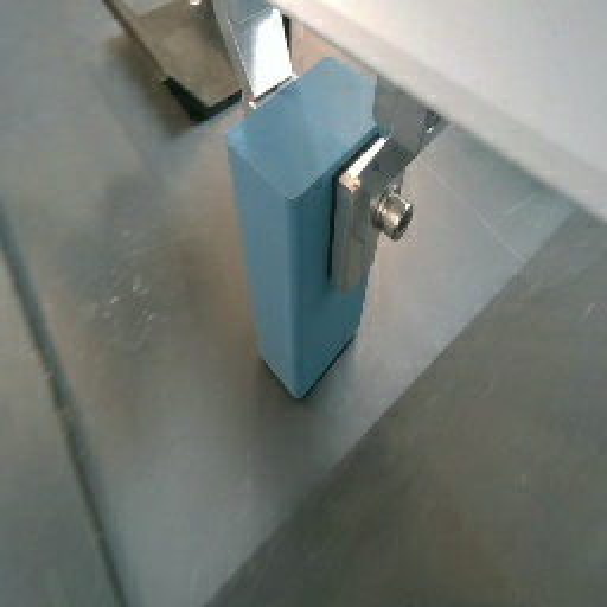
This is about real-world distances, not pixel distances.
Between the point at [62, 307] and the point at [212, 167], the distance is 114mm.
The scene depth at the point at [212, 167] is 255mm.
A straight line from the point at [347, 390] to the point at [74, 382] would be 141mm long.
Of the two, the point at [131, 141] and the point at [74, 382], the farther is the point at [131, 141].
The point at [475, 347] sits 179mm from the camera.
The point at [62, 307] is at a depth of 208mm.
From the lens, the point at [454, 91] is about 68mm away.
